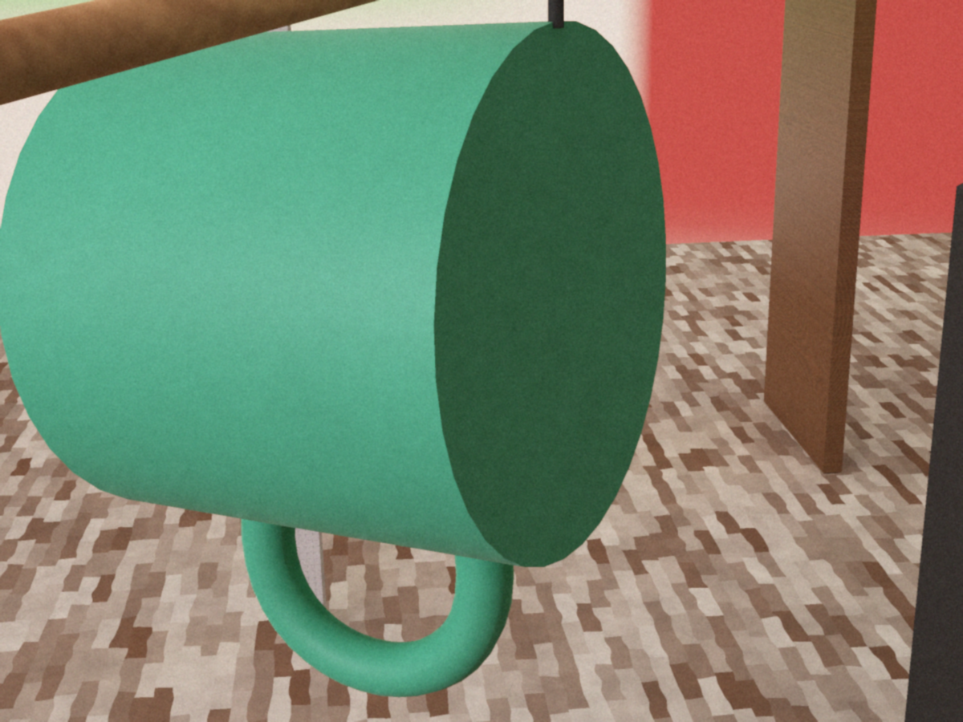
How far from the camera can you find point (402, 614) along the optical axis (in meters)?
2.100

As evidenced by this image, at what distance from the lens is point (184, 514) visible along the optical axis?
2453 mm

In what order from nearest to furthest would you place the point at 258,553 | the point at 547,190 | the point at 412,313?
the point at 412,313 < the point at 547,190 < the point at 258,553

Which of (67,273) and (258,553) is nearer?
(67,273)

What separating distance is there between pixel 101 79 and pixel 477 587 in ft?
0.339

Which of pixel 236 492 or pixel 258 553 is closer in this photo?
pixel 236 492

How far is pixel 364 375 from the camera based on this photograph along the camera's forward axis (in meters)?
0.181

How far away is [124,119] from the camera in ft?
0.679

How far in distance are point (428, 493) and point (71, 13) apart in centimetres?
9.4

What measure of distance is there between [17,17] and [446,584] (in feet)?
6.942

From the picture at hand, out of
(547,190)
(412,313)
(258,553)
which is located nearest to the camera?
(412,313)

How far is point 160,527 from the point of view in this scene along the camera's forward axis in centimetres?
240.4

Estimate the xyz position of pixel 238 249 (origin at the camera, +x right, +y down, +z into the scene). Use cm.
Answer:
(-3.4, -1.5, 18.9)

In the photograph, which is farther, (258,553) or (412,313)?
(258,553)

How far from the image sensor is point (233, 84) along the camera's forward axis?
0.665 ft

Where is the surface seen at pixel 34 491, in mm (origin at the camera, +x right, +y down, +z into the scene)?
(-840, 245, 2561)

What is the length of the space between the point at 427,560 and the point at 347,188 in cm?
211.7

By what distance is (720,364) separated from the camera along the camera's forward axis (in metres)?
3.177

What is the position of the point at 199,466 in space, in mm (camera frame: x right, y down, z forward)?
(-43, 16, 208)

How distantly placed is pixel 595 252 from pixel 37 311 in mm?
87

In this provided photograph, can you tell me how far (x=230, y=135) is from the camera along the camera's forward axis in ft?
0.642

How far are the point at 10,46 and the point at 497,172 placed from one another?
0.300 ft

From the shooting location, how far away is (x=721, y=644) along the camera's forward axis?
1.999m
